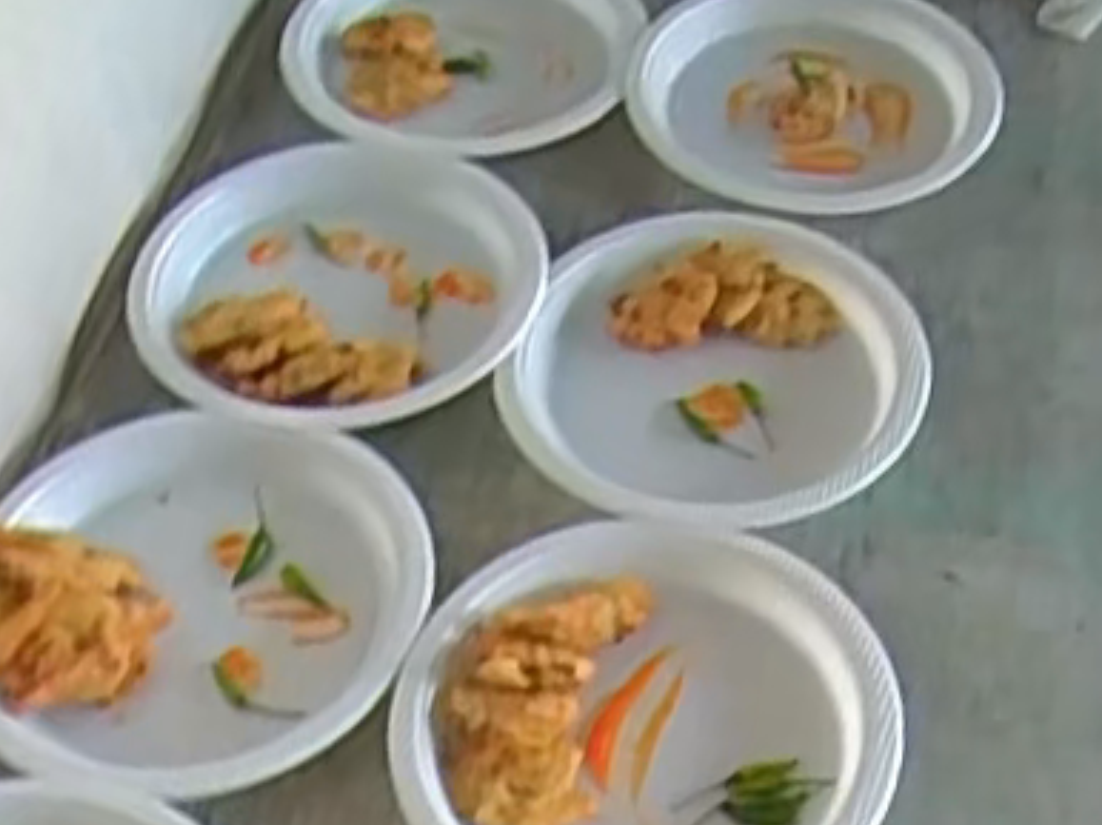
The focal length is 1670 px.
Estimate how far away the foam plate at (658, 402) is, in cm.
84.8
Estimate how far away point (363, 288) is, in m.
0.880
